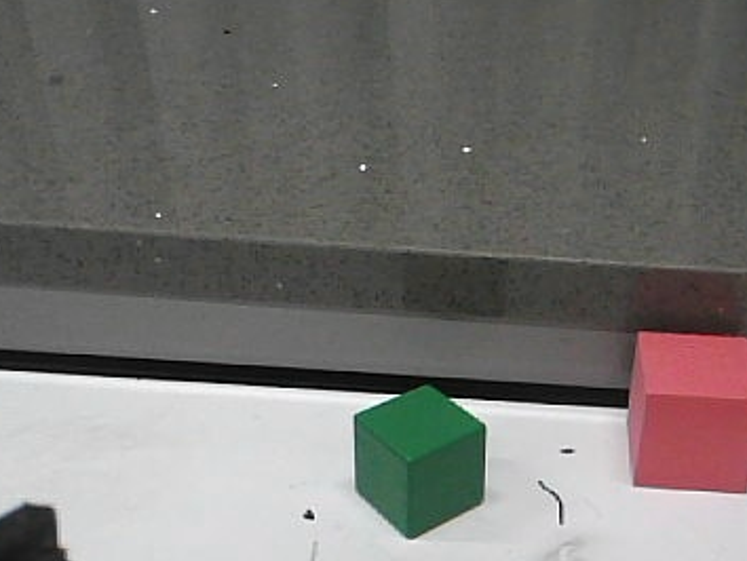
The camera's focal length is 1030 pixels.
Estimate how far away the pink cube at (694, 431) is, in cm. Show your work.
Physical span ≈ 8.0 cm
Opposite edges: (691, 487), (701, 335)
Span in the image = √((701 - 691)² + (487 - 335)²) = 152 px
Distance from the camera = focal length × physical span / span in the image = 1030 × 8.0 / 152 = 54.2 cm
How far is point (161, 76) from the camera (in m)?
0.780
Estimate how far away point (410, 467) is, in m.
0.477
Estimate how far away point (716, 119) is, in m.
0.747
